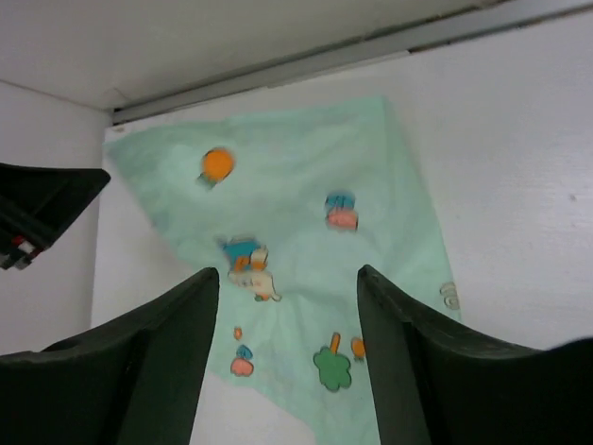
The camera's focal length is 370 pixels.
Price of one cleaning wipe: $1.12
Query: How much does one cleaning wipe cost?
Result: One cleaning wipe costs $1.12.
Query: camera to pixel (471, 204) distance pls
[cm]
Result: The depth is 32.6 centimetres.
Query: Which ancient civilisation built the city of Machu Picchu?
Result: The Inca
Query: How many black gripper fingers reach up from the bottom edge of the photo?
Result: There are two black gripper fingers at the bottom edge.
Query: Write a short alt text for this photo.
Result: A pale green cloth with small colourful patterns lies on a white surface beneath a black robot gripper.
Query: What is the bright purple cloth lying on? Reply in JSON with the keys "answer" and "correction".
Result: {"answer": "a white surface", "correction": "The cloth is pale green, not bright purple."}
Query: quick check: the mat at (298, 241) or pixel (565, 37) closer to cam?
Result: Should be pixel (565, 37).
